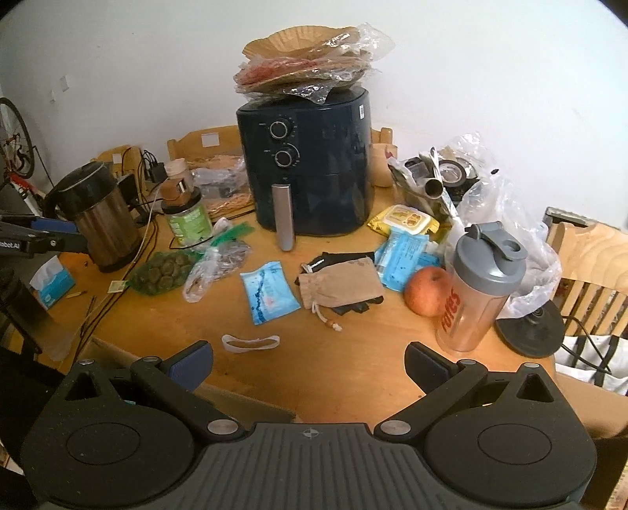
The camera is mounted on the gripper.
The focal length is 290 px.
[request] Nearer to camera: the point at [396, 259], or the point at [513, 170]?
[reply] the point at [396, 259]
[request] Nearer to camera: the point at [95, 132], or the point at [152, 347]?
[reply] the point at [152, 347]
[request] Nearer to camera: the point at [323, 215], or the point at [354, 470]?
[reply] the point at [354, 470]
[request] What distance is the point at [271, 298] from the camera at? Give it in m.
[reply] 0.475 meters
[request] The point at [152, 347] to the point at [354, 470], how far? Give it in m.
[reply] 0.485 meters
